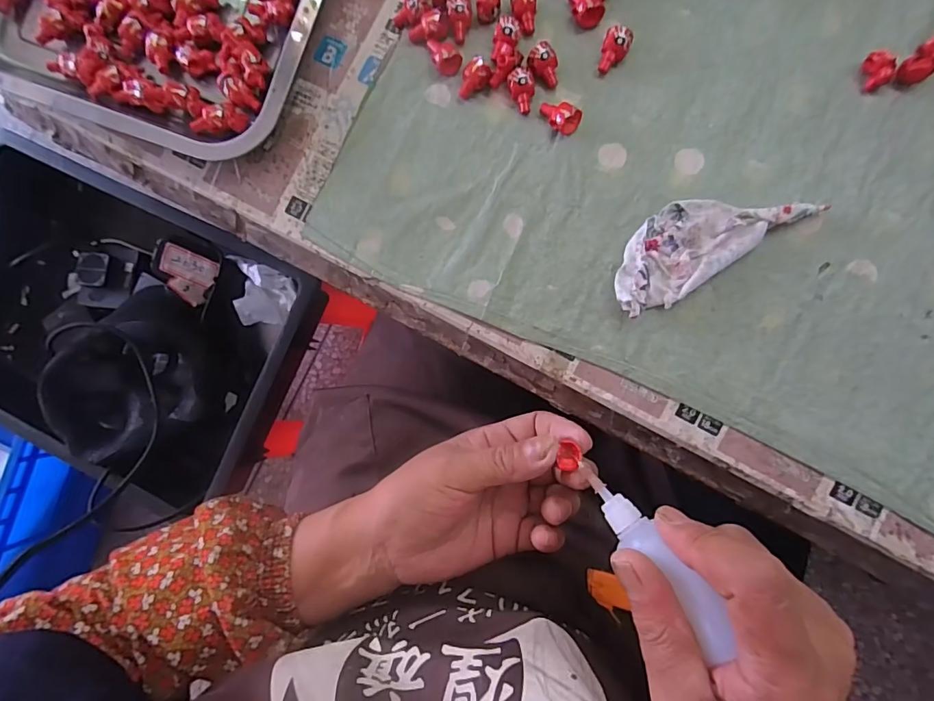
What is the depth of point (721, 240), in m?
0.28
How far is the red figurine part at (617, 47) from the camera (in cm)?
29.6
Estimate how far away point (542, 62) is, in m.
0.29
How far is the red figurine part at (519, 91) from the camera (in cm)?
30.1
